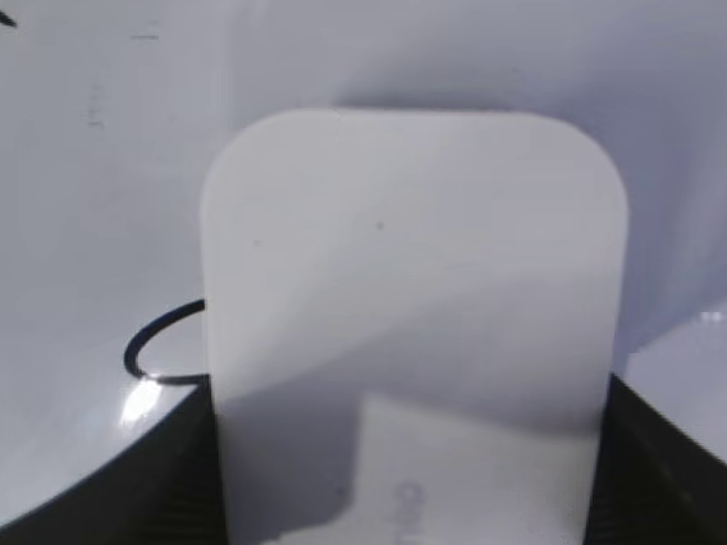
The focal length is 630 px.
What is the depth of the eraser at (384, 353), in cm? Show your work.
Real span ≈ 6.2 cm
Endpoints: (207, 353), (612, 353)
Span in pixels = 612 - 207 = 405 px
Depth = focal length * real span / span in pixels = 630 * 6.2 / 405 = 9.6 cm
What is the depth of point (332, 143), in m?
0.09
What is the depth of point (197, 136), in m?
0.12
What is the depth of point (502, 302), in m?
0.10
